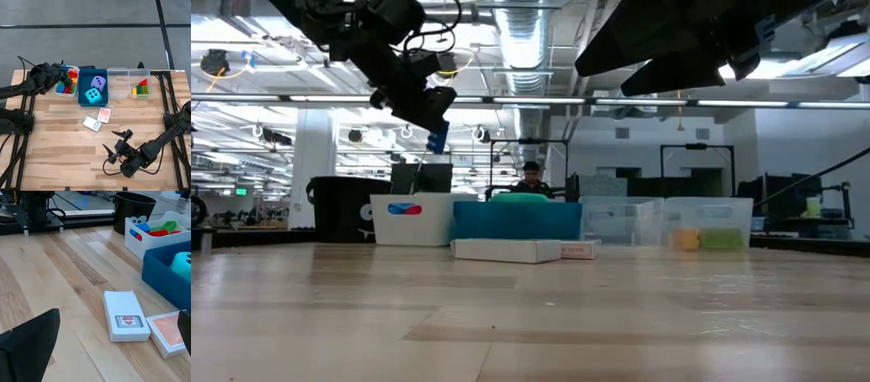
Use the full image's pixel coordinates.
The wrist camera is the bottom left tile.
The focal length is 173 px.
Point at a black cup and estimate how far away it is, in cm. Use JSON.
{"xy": [133, 209], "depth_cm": 54.8}
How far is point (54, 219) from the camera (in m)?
0.549
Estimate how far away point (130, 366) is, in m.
0.237
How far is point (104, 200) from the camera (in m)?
4.683
